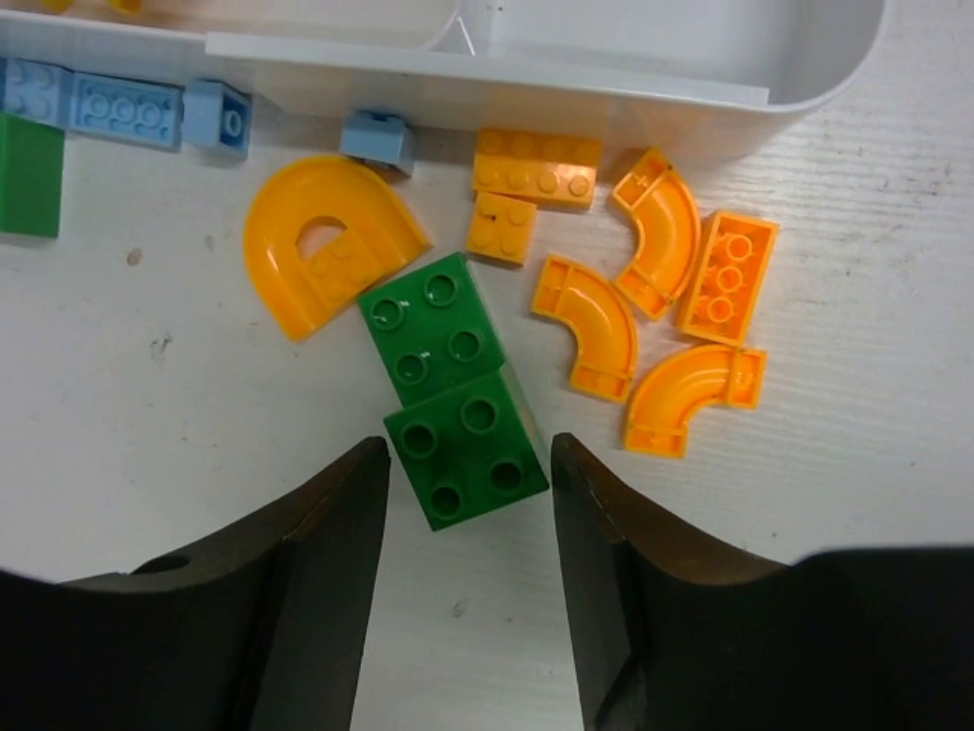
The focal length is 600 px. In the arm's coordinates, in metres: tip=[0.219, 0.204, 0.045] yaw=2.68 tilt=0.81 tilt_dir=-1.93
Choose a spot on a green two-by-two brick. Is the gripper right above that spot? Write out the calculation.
Green two-by-two brick: pixel (461, 434)
Going straight down, the gripper lands at: (470, 445)
Error right in the picture ≈ -0.002 m
Error up in the picture ≈ 0.004 m
Picture right, in the arm's axes = (cos(yaw), sin(yaw)) = (cos(2.68), sin(2.68)) = (-0.895, 0.445)
Picture up, in the arm's axes = (-sin(yaw), cos(yaw)) = (-0.445, -0.895)
Move = error right * picture right + error up * picture up = -0.002 * (-0.895, 0.445) + 0.004 * (-0.445, -0.895) = (0.000, -0.004) m
Goal = tip + move = (0.219, 0.204) + (0.000, -0.004) = (0.219, 0.200) m
Length of the move = sqrt(0.000^2 + (-0.004)^2) = 0.004 m
Lined up (within 0.02 m)? 0.004 < 0.02, so yes
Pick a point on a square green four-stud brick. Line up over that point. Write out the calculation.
Square green four-stud brick: pixel (428, 320)
Going straight down, the gripper lands at: (470, 445)
Error right in the picture ≈ -0.012 m
Error up in the picture ≈ 0.032 m
Picture right, in the arm's axes = (cos(yaw), sin(yaw)) = (cos(2.68), sin(2.68)) = (-0.895, 0.445)
Picture up, in the arm's axes = (-sin(yaw), cos(yaw)) = (-0.445, -0.895)
Move = error right * picture right + error up * picture up = -0.012 * (-0.895, 0.445) + 0.032 * (-0.445, -0.895) = (-0.003, -0.034) m
Goal = tip + move = (0.219, 0.204) + (-0.003, -0.034) = (0.216, 0.170) m
Length of the move = sqrt((-0.003)^2 + (-0.034)^2) = 0.034 m
Already lined up (within 0.02 m)? 0.034 >= 0.02, so no
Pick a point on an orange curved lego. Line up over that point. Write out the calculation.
Orange curved lego: pixel (572, 296)
Going straight down, the gripper lands at: (470, 445)
Error right in the picture ≈ 0.026 m
Error up in the picture ≈ 0.038 m
Picture right, in the arm's axes = (cos(yaw), sin(yaw)) = (cos(2.68), sin(2.68)) = (-0.895, 0.445)
Picture up, in the arm's axes = (-sin(yaw), cos(yaw)) = (-0.445, -0.895)
Move = error right * picture right + error up * picture up = 0.026 * (-0.895, 0.445) + 0.038 * (-0.445, -0.895) = (-0.040, -0.022) m
Goal = tip + move = (0.219, 0.204) + (-0.040, -0.022) = (0.179, 0.182) m
Length of the move = sqrt((-0.040)^2 + (-0.022)^2) = 0.046 m
Already lined up (within 0.02 m)? 0.046 >= 0.02, so no
